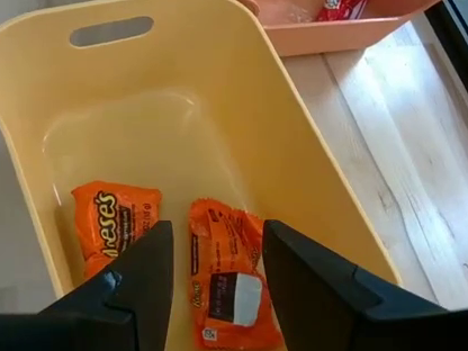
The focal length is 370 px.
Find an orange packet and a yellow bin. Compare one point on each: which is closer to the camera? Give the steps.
Orange packet: at (231, 302), depth: about 20.5 cm
Yellow bin: at (163, 108), depth: about 25.3 cm
Comparison: 20.5 < 25.3
Closer: orange packet
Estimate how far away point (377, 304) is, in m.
0.060
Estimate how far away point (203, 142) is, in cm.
25.1
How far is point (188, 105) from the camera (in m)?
0.258
